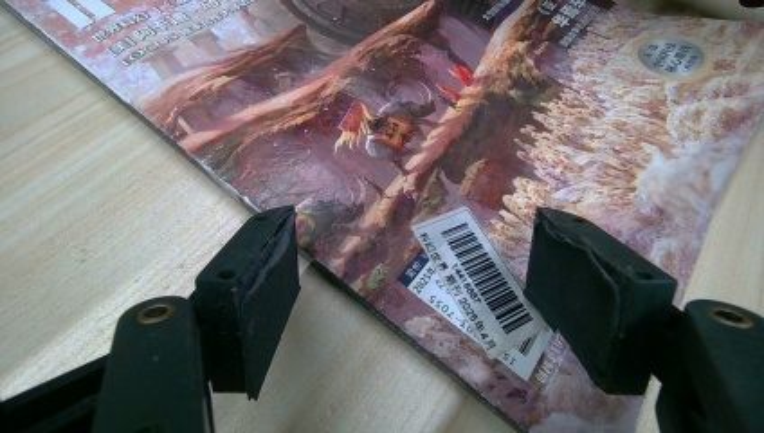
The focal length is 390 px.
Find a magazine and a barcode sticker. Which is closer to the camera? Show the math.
Magazine: pixel (404, 116), depth ≈ 13.9 cm
Barcode sticker: pixel (482, 284), depth ≈ 11.3 cm
Comparison: 11.3 < 13.9
Answer: barcode sticker
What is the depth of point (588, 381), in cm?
10.2
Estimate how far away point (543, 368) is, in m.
0.103
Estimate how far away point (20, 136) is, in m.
0.124
